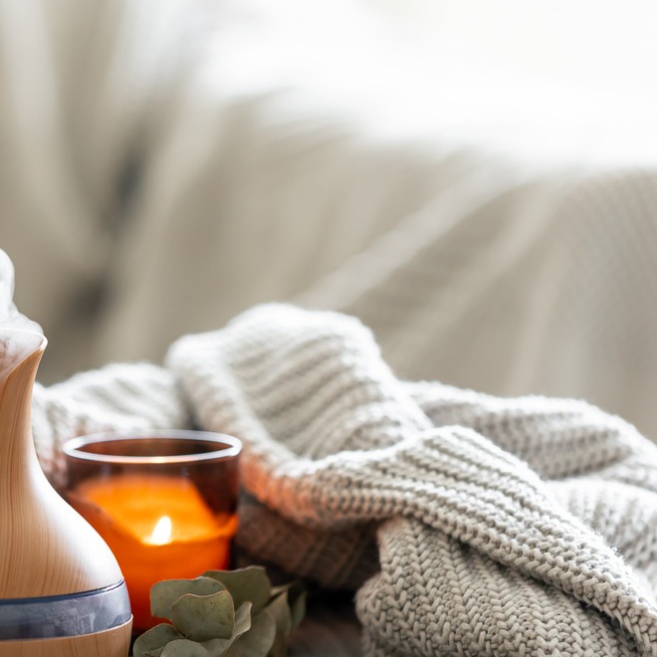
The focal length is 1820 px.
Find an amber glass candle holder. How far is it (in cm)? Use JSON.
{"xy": [157, 504], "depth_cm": 75.5}
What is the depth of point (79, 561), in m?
0.654
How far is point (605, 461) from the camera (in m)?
0.798
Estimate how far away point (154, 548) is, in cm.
75.0
